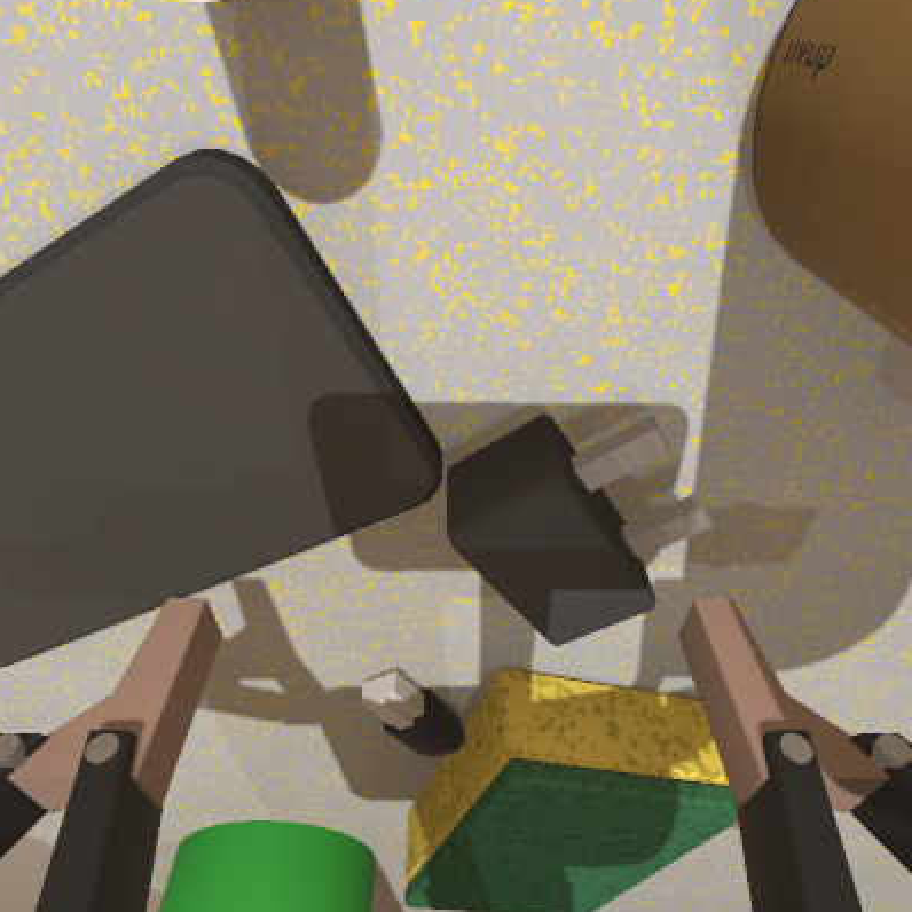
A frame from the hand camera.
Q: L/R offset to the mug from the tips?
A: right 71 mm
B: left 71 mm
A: B
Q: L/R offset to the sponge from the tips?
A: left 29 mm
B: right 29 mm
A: B
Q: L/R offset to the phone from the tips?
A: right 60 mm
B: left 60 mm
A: B
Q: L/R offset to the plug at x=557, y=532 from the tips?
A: right 19 mm
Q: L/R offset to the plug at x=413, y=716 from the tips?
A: left 11 mm
